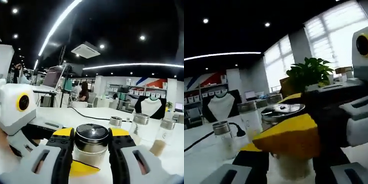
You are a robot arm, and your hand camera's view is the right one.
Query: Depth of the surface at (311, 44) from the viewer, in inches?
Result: 97 inches
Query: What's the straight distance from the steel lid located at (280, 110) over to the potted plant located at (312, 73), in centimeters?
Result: 75 centimeters
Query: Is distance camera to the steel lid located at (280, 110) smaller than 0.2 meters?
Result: yes
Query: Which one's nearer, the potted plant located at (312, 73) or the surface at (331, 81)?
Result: the potted plant located at (312, 73)
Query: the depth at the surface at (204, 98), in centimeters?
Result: 94 centimeters
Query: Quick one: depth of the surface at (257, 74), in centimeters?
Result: 500 centimeters
